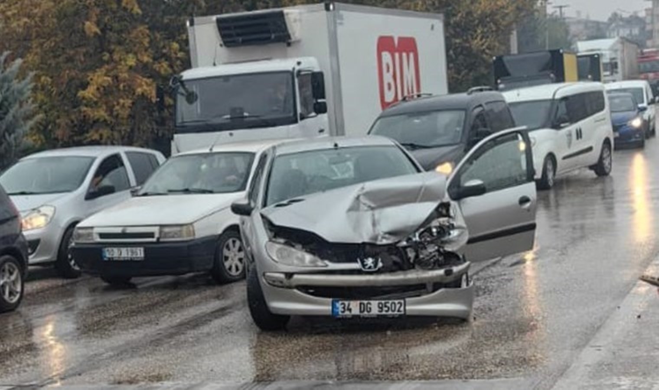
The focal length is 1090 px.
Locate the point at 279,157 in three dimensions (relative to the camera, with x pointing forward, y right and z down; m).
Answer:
(10.67, -0.49, -0.36)

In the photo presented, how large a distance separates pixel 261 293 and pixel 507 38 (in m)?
42.5

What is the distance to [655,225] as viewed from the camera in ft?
47.3

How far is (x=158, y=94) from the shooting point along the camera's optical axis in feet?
62.3

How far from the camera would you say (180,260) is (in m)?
11.7

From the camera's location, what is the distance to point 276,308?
8.84 m

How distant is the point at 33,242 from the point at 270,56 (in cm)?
610

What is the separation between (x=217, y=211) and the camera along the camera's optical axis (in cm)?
1214

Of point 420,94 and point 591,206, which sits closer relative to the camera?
point 591,206

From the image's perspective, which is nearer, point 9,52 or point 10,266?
point 10,266

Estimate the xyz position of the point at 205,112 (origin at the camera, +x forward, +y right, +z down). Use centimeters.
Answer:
(1733, -197, -132)

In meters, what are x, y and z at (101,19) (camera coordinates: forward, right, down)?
(25.16, -5.28, -4.06)

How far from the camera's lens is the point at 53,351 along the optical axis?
902cm

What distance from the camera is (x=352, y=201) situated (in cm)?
909

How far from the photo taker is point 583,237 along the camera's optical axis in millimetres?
13820

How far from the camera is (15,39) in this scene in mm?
25844

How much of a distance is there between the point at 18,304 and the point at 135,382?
4274 millimetres

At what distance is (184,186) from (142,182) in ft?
7.81

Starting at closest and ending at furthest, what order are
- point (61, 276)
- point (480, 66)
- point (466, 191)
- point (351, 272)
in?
point (351, 272) → point (466, 191) → point (61, 276) → point (480, 66)

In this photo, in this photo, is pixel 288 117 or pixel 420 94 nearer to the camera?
pixel 288 117

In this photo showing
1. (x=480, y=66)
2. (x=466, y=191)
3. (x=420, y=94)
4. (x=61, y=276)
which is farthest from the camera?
(x=480, y=66)

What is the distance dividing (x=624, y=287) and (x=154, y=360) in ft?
14.7

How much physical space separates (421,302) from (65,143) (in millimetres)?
19578
